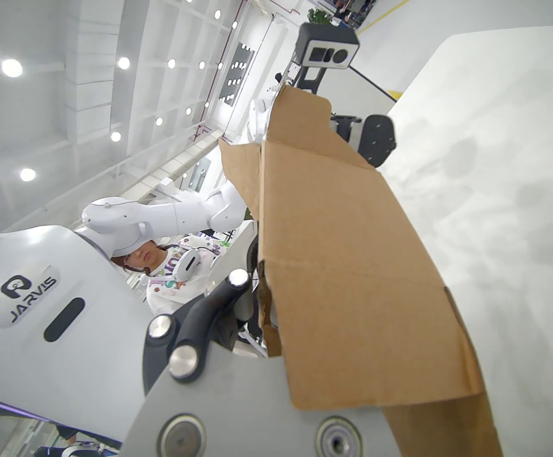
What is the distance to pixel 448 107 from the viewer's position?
31.7 centimetres

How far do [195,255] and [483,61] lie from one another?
104.1cm

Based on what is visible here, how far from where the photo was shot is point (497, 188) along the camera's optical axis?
0.206 meters

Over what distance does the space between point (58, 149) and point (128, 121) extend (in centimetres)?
150.2

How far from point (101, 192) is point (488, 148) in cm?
609.7

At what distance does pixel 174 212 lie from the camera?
53.6cm

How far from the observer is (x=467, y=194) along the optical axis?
9.29 inches

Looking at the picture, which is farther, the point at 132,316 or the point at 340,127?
the point at 132,316

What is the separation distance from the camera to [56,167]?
12.016 ft

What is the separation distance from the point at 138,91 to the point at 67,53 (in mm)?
1366

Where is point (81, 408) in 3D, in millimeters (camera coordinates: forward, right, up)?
(275, -298, -300)

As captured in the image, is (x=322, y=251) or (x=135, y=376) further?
(x=135, y=376)

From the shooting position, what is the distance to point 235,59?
5.355 meters

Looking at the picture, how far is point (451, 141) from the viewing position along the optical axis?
0.945 ft

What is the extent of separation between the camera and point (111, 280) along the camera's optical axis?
36.7 cm

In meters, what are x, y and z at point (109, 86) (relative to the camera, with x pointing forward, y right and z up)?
(3.958, -3.353, 2.634)

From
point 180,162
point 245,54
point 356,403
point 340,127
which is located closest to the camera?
point 356,403

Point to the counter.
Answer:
[497, 173]
